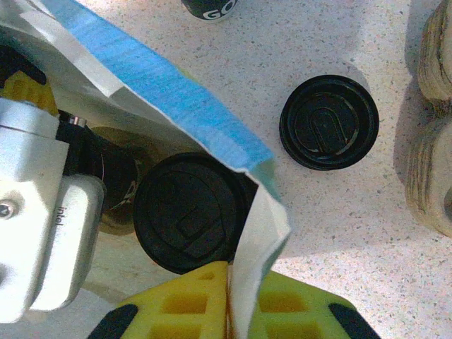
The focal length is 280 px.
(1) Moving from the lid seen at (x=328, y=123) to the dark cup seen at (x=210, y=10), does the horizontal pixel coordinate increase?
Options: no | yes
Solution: no
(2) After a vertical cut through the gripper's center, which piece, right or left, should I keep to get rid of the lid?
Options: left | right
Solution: left
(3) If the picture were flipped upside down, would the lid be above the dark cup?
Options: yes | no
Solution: yes
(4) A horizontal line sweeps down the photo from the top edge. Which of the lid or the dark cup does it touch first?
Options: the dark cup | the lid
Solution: the dark cup
